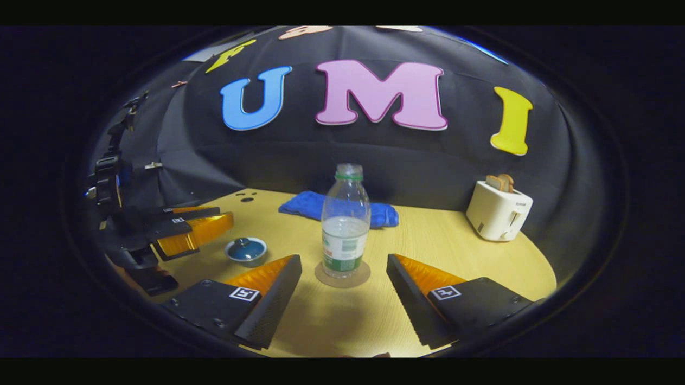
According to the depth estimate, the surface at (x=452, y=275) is 3.2 in from the camera.
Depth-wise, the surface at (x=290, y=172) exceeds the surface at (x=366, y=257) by 10.9 in.
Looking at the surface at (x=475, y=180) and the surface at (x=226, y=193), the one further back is the surface at (x=226, y=193).
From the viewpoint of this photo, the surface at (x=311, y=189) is 24.2 in away.
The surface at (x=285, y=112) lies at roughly 17.3 in from the camera.
